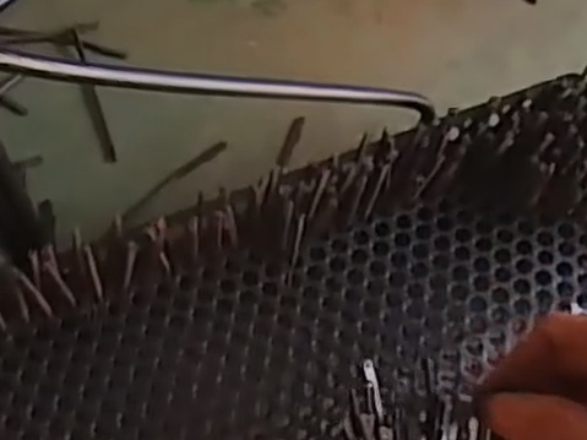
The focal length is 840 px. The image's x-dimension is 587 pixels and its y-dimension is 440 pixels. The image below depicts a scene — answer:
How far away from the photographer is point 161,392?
376mm

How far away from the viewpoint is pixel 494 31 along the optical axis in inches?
23.03

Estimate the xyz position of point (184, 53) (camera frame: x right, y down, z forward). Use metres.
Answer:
(-0.071, -0.108, 0.542)

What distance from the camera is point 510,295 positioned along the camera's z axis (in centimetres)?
40.8

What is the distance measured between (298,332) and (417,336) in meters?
0.056

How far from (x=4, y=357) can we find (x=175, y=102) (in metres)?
0.209

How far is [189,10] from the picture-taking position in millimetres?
556

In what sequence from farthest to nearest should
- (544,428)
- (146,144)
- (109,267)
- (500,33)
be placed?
1. (500,33)
2. (146,144)
3. (109,267)
4. (544,428)

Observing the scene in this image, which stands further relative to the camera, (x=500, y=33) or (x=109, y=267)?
(x=500, y=33)

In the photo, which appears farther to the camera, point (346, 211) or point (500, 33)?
point (500, 33)

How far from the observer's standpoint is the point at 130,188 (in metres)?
0.503

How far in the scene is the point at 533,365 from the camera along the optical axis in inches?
13.28

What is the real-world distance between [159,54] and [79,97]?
6.0 centimetres

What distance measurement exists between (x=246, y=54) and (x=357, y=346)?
0.763 ft

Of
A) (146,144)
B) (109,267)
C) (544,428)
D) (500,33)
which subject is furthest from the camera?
(500,33)

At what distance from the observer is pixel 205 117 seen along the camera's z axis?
0.522 meters

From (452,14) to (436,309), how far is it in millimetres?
259

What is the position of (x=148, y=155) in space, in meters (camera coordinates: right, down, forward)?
(-0.089, -0.040, 0.512)

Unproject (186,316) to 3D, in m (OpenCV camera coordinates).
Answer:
(-0.050, 0.045, 0.392)

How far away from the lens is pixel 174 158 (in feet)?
1.684

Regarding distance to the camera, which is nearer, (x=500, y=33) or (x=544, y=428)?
(x=544, y=428)

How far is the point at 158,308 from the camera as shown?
0.393m

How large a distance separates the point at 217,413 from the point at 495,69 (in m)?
0.326
